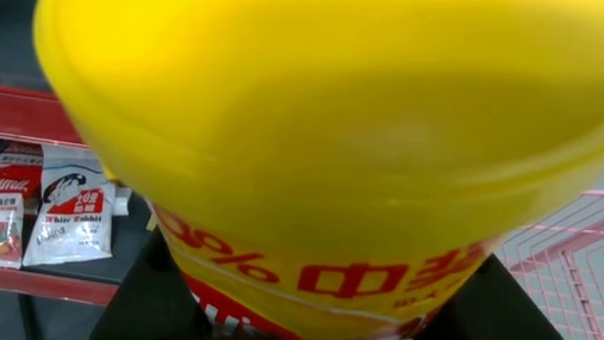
Please tell me the depth of the surface at (25, 0) as seen from the camera.
About 31 cm

Please tell me the depth of the surface at (50, 238) as seen from the camera.
About 60 cm

Please tell me the depth of the surface at (4, 106) as seen from the camera.
About 26 cm

Please tell me the depth of the surface at (38, 215) as seen from the camera.
About 61 cm

Please tell me the depth of the surface at (98, 203) as seen from the camera.
About 62 cm

Please tell me the depth of the surface at (0, 109) as seen from the camera.
About 26 cm

